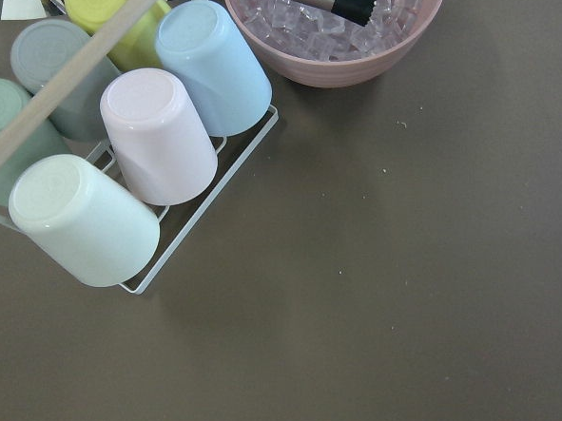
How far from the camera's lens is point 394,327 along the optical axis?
391mm

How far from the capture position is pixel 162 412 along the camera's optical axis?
0.386 metres

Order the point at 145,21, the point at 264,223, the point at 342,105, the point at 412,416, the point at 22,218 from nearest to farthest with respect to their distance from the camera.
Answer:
the point at 22,218 → the point at 145,21 → the point at 412,416 → the point at 264,223 → the point at 342,105

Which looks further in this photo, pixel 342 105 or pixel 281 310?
pixel 342 105

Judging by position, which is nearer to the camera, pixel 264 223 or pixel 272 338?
pixel 272 338

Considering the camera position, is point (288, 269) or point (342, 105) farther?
point (342, 105)

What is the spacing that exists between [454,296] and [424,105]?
0.194m

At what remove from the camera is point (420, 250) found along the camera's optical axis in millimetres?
409

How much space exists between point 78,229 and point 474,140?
36.5 cm

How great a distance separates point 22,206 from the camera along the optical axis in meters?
0.275

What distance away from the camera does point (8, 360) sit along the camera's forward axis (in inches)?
16.12

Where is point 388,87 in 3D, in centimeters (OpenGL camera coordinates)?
(11.3, 12.9, -46.2)

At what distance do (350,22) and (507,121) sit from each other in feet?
0.608

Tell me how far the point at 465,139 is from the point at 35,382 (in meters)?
0.466

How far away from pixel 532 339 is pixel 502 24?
0.329 metres

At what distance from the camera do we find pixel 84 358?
0.405 meters

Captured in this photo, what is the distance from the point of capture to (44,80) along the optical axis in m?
0.308

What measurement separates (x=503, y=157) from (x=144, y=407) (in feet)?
1.336

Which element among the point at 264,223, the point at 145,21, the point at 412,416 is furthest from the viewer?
the point at 264,223

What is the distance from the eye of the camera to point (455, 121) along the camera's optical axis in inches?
17.53

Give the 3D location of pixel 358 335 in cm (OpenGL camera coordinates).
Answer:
(6.9, -11.1, -39.1)

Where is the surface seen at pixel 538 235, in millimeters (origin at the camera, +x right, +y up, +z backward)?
(238, -23, -405)

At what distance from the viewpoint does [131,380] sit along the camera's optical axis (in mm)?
396
